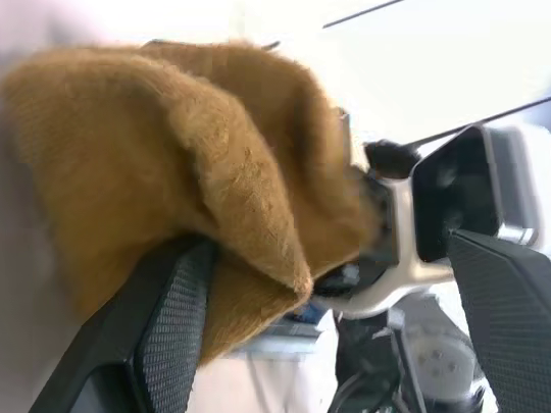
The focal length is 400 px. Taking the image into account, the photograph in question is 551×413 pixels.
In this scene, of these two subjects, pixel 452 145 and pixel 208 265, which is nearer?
pixel 208 265

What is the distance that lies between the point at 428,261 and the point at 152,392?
4.12 inches

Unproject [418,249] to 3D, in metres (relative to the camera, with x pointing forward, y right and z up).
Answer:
(0.138, 0.050, -0.015)

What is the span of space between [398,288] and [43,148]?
12.0 cm

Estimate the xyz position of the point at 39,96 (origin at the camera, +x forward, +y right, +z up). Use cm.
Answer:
(8.0, -4.6, 2.2)

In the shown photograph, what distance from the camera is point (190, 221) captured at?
0.085m

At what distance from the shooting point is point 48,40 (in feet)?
0.416

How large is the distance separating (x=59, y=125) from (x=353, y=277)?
4.37 inches

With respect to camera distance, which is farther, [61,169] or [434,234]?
[434,234]

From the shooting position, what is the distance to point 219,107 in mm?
73

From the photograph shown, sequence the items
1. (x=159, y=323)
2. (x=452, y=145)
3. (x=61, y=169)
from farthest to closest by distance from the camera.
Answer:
(x=452, y=145)
(x=61, y=169)
(x=159, y=323)

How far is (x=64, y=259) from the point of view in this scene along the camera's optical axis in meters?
0.092

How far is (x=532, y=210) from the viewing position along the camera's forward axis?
107 millimetres

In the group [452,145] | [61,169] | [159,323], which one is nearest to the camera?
[159,323]

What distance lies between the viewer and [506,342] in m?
0.071

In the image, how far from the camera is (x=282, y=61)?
9.7 cm

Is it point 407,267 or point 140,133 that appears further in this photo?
point 407,267

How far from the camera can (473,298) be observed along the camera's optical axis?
0.088 meters

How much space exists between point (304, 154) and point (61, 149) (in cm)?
5.4

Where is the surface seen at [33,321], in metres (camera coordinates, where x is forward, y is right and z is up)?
(0.085, -0.050, -0.024)

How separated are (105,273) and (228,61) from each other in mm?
58

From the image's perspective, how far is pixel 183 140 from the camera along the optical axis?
0.073 m

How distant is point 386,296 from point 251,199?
0.303 ft
